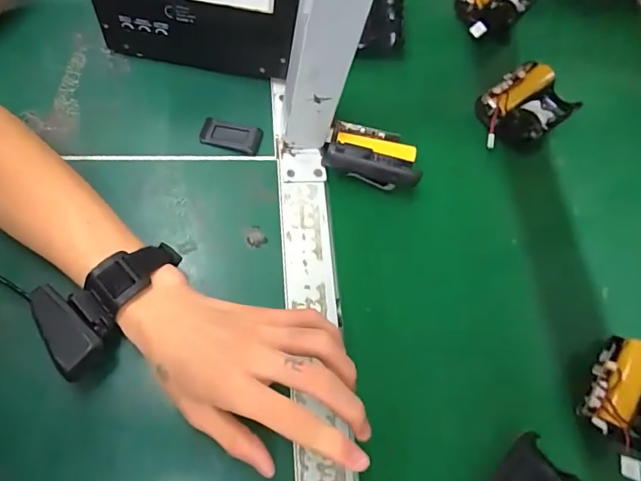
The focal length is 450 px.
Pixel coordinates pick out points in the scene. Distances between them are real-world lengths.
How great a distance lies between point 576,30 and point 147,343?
710 mm

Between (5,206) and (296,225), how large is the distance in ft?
0.75

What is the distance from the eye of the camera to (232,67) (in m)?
0.43

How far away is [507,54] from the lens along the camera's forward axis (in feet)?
1.77

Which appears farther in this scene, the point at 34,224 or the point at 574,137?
the point at 574,137

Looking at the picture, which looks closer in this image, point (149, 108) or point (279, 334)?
point (279, 334)

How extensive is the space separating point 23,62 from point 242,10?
0.23 meters

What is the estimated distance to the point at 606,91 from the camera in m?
0.73

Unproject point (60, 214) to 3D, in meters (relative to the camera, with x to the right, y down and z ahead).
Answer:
(-0.191, -0.019, 0.304)

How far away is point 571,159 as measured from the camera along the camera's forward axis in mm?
816

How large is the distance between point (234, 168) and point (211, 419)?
218mm

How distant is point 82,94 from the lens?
40.6 cm

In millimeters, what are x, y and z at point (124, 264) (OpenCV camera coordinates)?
(-142, 17, 304)

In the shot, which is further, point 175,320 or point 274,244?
point 274,244

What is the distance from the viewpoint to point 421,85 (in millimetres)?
558

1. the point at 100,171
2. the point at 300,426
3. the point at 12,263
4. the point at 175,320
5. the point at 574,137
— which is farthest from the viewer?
the point at 574,137

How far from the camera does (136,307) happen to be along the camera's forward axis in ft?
0.97

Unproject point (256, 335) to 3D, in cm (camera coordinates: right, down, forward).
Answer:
(-4.4, 6.2, 29.1)

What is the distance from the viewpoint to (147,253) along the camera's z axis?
1.059 ft

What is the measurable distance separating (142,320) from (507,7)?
48.6 centimetres

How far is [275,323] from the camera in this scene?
303 mm

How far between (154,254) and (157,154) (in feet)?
0.38

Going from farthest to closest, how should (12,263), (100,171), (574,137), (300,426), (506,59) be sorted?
(574,137)
(506,59)
(100,171)
(12,263)
(300,426)
